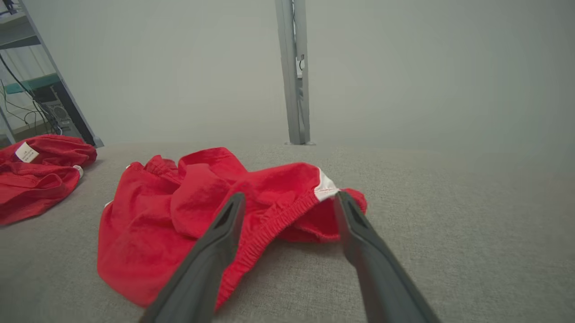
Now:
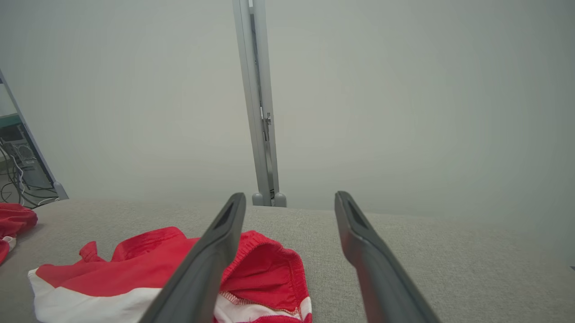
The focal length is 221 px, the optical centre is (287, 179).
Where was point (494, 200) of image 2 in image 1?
[533, 146]
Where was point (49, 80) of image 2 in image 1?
[82, 31]
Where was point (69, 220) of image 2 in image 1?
[125, 156]
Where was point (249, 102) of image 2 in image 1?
[283, 45]
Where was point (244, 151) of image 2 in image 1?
[276, 98]
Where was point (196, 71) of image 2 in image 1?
[229, 12]
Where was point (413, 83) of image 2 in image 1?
[460, 16]
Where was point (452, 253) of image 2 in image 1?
[495, 176]
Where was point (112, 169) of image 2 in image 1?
[148, 121]
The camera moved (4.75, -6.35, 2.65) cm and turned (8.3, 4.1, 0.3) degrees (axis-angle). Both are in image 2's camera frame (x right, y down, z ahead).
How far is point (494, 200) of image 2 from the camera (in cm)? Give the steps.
Same point in image 1: (533, 146)
Lens distortion: too large to triangulate
Depth by eye ≈ 58.0 cm
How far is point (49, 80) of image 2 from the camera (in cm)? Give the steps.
Same point in image 1: (82, 31)
Lens distortion: too large to triangulate
Depth by eye ≈ 71.3 cm
